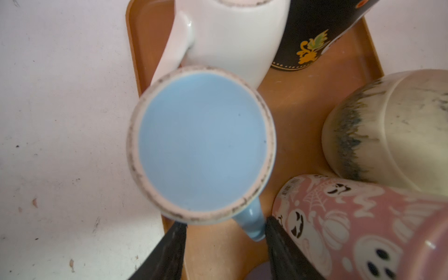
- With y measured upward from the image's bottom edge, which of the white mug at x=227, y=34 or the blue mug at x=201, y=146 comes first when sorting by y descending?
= the white mug
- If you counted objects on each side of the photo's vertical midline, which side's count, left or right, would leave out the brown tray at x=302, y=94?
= left
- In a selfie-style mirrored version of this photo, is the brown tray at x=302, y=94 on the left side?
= yes
